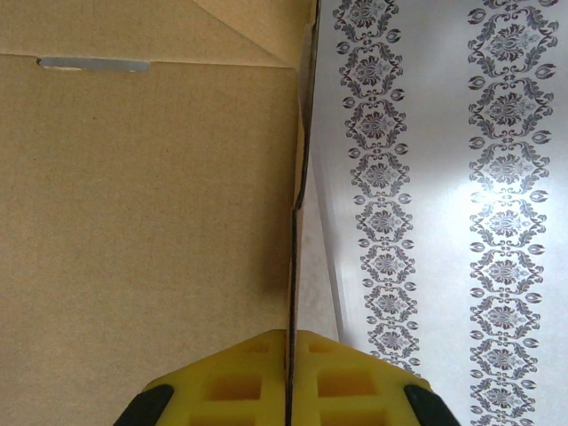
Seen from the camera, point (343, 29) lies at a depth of 384 millimeters.
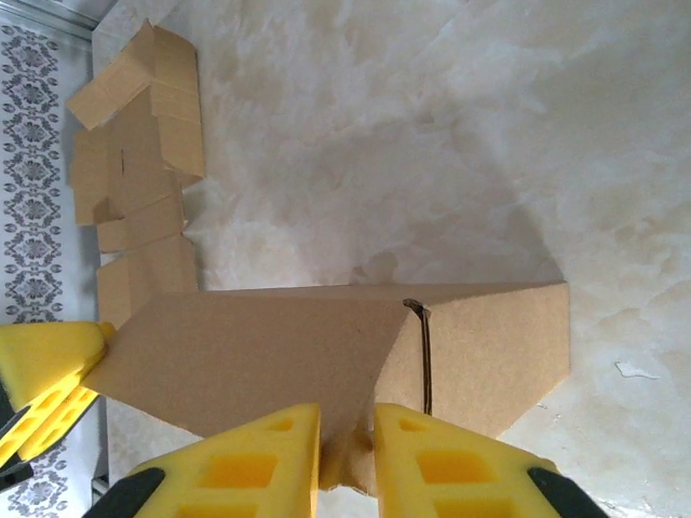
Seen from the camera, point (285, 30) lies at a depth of 370 millimeters.
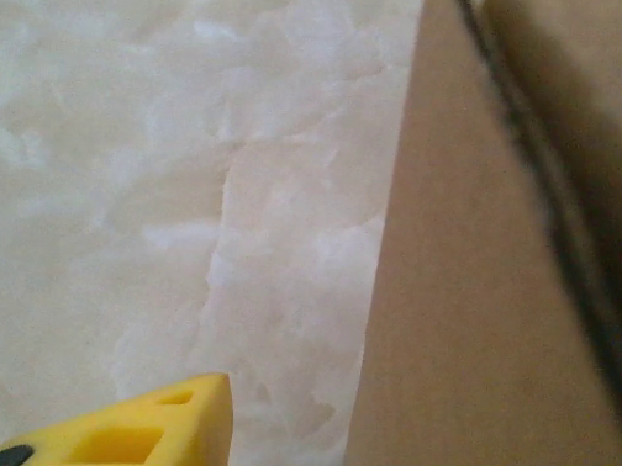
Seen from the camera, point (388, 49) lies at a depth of 201 millimeters.
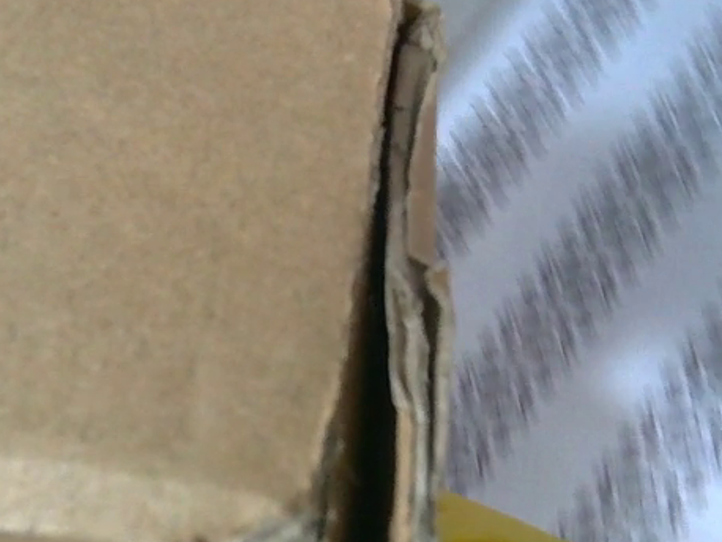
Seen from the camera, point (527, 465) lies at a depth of 508 millimeters.
